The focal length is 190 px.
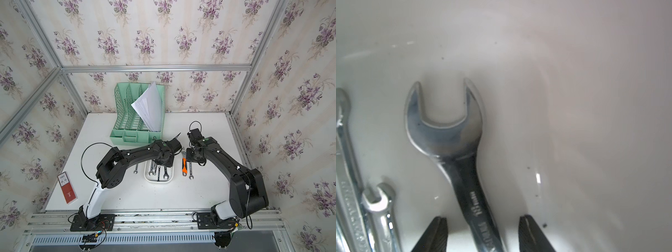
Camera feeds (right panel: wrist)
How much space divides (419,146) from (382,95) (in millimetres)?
26

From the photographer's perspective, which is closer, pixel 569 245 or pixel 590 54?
pixel 590 54

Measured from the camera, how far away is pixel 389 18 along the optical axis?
0.224 feet

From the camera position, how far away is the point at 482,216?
9.1 cm

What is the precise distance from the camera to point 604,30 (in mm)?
77

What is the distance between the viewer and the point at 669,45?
8.0cm

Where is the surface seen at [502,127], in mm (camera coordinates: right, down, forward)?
(-1, 0, 83)

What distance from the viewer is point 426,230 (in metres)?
0.08

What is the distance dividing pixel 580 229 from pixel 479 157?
62 mm

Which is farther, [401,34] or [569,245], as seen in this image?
[569,245]

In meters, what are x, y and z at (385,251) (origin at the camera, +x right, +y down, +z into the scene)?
(-0.062, 0.061, 0.093)

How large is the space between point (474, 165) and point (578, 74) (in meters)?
0.06

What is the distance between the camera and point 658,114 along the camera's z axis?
86 millimetres

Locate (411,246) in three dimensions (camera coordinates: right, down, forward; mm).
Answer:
(-49, 59, 95)

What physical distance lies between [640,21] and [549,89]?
0.134ft

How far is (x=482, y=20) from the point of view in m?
0.07

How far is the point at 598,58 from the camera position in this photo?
79 mm

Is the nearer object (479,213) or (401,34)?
(401,34)

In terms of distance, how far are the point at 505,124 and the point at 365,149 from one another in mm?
66

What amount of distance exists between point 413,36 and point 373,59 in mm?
20

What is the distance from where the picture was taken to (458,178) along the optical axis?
0.283ft
